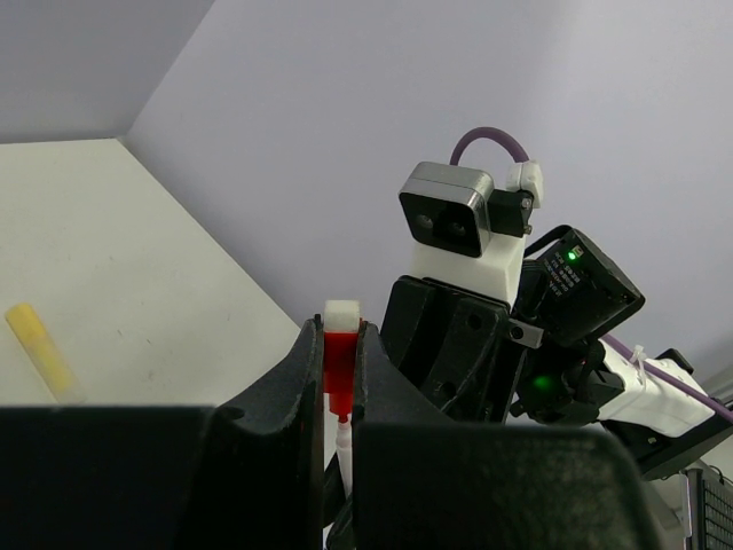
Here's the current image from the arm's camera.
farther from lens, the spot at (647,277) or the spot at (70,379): The spot at (647,277)
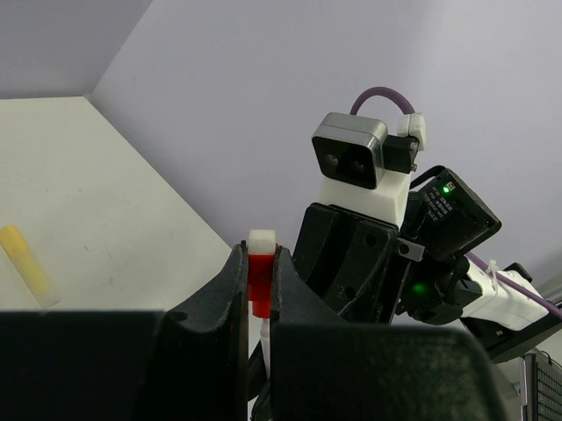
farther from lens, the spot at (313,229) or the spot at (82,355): The spot at (313,229)
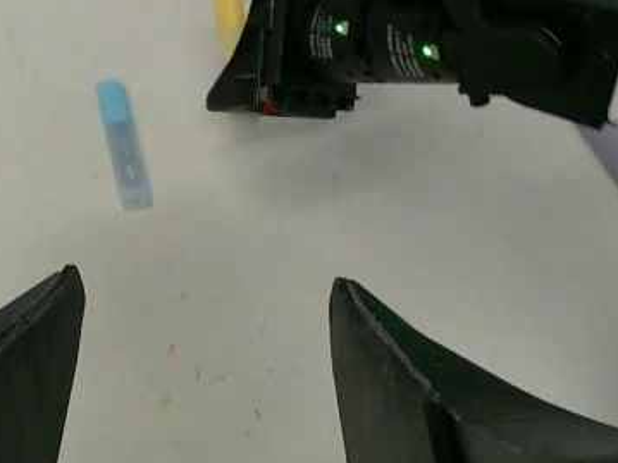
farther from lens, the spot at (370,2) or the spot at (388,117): The spot at (388,117)
